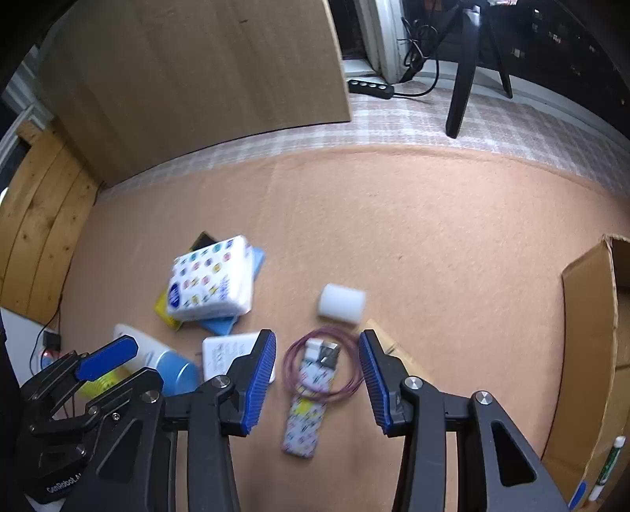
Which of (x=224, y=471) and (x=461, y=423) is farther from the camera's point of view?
(x=461, y=423)

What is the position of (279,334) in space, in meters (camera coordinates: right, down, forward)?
(-0.027, 0.045, 0.174)

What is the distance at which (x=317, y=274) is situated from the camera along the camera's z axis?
18.2 cm

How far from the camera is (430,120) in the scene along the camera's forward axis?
0.695ft

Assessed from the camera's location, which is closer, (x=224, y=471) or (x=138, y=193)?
(x=224, y=471)

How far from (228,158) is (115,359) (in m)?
0.258

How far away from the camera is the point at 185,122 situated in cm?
25.8

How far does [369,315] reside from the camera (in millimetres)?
162

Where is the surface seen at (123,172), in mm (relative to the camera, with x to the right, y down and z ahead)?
(-398, -209, 352)

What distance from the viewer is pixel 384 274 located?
16.8 centimetres

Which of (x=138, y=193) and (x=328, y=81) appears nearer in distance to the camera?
(x=328, y=81)

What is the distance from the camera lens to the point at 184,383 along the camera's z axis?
0.518 feet

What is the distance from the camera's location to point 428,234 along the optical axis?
0.555 ft

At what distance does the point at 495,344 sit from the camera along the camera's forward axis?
12.9cm

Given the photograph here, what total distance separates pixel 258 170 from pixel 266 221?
7.2 cm

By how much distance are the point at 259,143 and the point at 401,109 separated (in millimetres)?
179

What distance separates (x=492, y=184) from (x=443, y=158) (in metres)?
0.053

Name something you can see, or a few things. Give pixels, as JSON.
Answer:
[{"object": "pen", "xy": [608, 461]}, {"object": "box", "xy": [587, 339]}]
